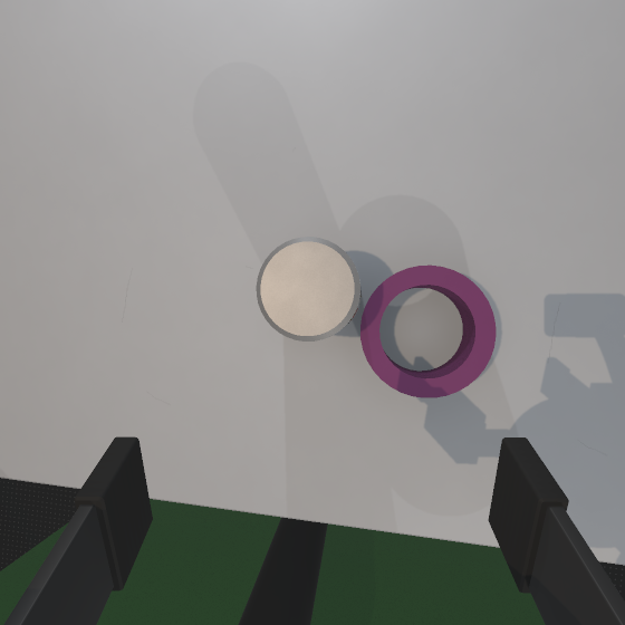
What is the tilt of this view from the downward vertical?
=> 6°
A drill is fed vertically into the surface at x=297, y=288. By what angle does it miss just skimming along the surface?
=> 90°
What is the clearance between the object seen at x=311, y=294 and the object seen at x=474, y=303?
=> 5 mm
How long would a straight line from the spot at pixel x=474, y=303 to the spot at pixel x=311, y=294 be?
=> 139 mm
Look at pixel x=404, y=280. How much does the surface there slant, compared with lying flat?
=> 0°
